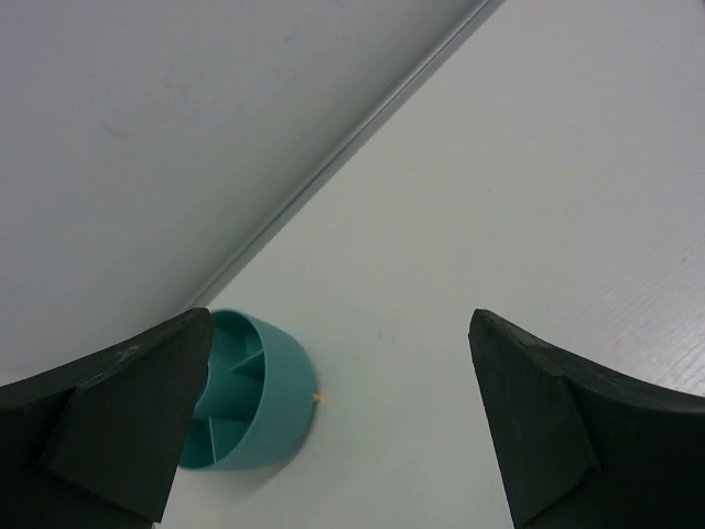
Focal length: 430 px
Which object, the spot at pixel (171, 150) or the spot at pixel (346, 452), has more distance to the camera? -> spot at pixel (171, 150)
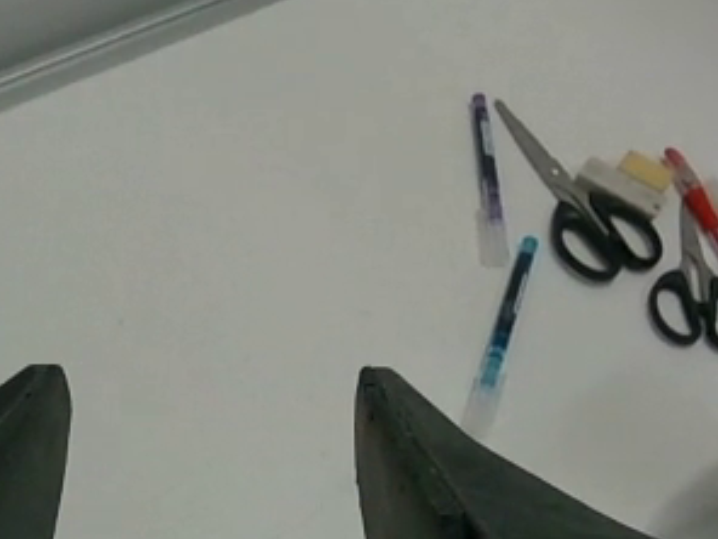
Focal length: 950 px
Which object, the spot at pixel (539, 74) or the spot at pixel (471, 537), has more distance to the camera? -> spot at pixel (539, 74)
